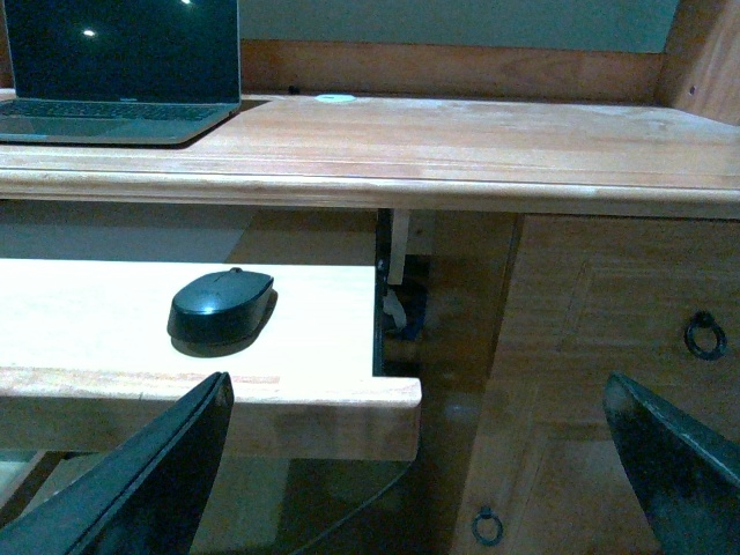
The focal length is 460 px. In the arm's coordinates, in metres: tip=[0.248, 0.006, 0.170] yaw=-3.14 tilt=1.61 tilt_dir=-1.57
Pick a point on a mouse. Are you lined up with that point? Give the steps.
Mouse: at (222, 306)
Spot straight below the gripper: (404, 525)
Gap right in the image: about -0.105 m
Gap up in the image: about 0.175 m
Image right, in the arm's axes = (cos(yaw), sin(yaw)) = (cos(-3.14), sin(-3.14)) = (-1.000, -0.002)
Image up, in the arm's axes = (-sin(yaw), cos(yaw)) = (0.002, -1.000)
Move = gap right * image right + gap up * image up = -0.105 * (-1.000, -0.002) + 0.175 * (0.002, -1.000) = (0.105, -0.175) m
Target = tip + move = (0.248, 0.006) + (0.105, -0.175) = (0.353, -0.169) m
Distance to move = sqrt(0.105^2 + (-0.175)^2) = 0.204 m
Lined up (within 0.02 m)? 0.204 >= 0.02, so no
